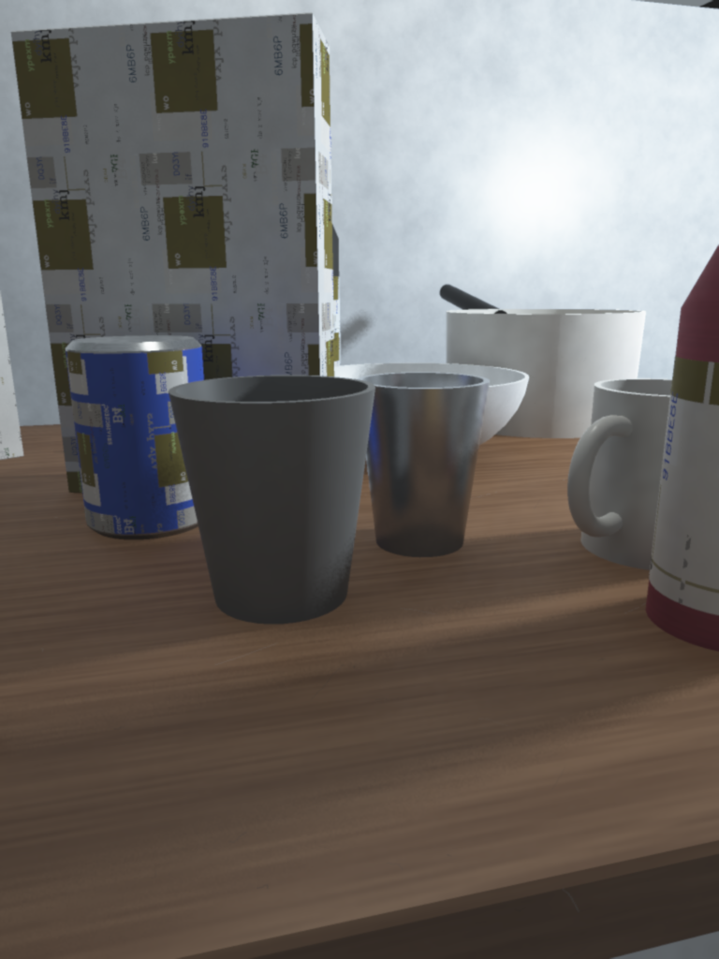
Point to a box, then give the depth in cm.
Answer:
(183, 190), 41.0 cm

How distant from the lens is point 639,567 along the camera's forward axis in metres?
0.340

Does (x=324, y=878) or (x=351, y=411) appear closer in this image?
(x=324, y=878)

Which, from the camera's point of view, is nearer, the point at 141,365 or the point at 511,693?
the point at 511,693

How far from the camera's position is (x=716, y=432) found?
0.805ft

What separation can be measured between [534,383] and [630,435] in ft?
1.023

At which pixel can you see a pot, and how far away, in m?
(546, 357), 0.622 m

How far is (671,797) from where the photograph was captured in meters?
0.186

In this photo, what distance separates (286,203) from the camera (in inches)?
15.91

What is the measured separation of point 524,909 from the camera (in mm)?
159

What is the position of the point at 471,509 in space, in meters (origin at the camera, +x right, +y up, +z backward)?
(0.072, -0.020, -0.433)

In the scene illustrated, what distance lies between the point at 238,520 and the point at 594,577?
0.177 m

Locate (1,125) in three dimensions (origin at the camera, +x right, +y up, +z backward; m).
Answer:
(-0.458, 0.453, -0.863)

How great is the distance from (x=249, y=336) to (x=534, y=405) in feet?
1.031

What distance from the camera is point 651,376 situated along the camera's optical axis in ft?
3.865

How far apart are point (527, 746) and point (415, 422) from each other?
0.165 metres

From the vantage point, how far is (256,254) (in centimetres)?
41.4

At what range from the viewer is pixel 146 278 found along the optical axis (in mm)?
428

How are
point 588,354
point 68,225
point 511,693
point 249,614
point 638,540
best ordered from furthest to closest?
point 588,354, point 68,225, point 638,540, point 249,614, point 511,693
